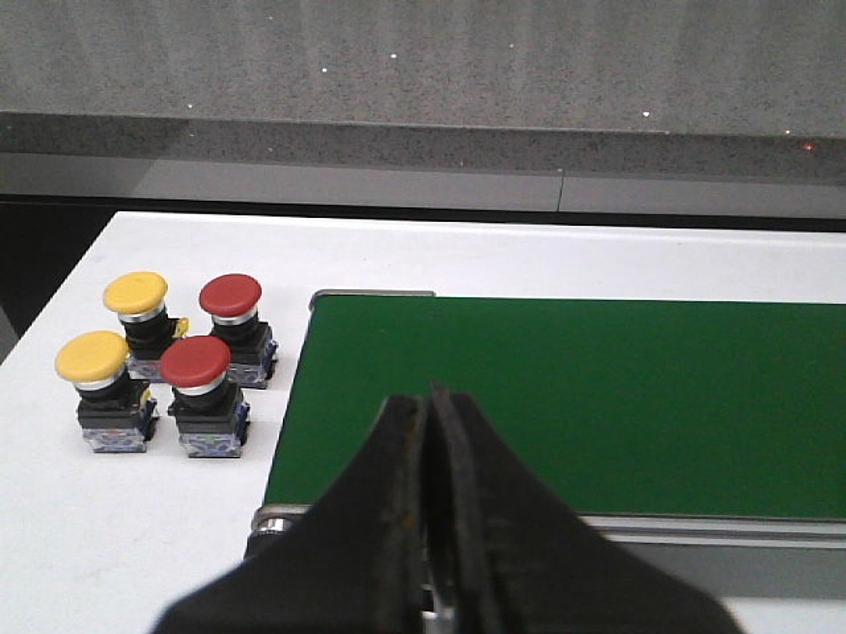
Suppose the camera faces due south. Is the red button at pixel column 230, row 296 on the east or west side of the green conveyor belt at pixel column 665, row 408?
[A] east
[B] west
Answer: [A] east
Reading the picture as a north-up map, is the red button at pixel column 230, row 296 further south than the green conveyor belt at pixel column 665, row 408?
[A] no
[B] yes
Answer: [A] no
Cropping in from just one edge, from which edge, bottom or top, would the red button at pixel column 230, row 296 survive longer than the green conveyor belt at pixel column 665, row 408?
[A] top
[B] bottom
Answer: [B] bottom
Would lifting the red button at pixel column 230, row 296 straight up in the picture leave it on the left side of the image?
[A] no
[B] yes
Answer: [B] yes
